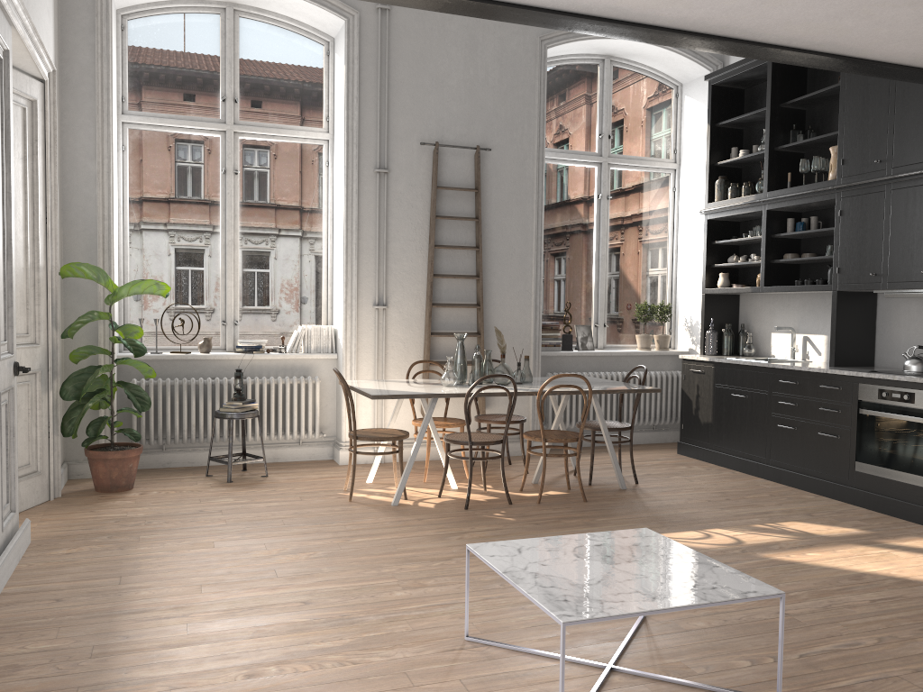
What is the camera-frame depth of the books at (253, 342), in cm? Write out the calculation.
Edges: (238, 341), (267, 342)
Real size parallel to the image plane ~ 25.6 cm
Size in pixels = sqrt((267 - 238)**2 + (342 - 341)**2) = 29 px
Focal length ~ 800 px
Depth = focal length * real size / size in pixels = 800 * 25.6 / 29 = 706.2 cm
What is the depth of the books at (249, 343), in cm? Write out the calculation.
Edges: (237, 343), (266, 343)
Real size parallel to the image plane ~ 24.8 cm
Size in pixels = 266 - 237 = 29 px
Depth = focal length * real size / size in pixels = 800 * 24.8 / 29 = 684.1 cm
